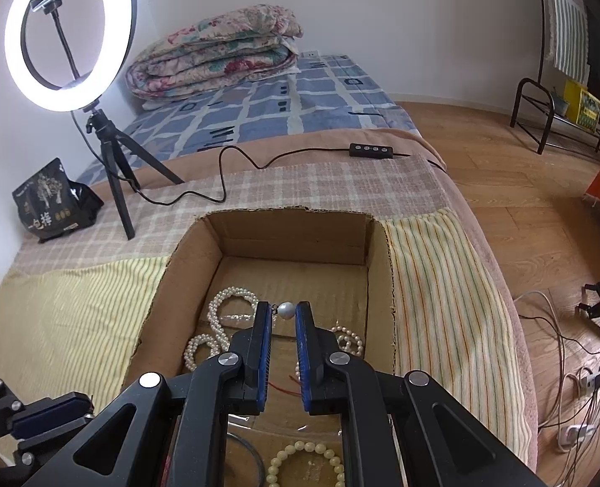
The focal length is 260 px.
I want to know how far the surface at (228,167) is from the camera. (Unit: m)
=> 0.397 m
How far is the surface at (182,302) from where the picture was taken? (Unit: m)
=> 0.204 m
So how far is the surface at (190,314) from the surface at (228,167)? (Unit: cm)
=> 26.5 cm
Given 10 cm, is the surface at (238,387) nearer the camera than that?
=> yes
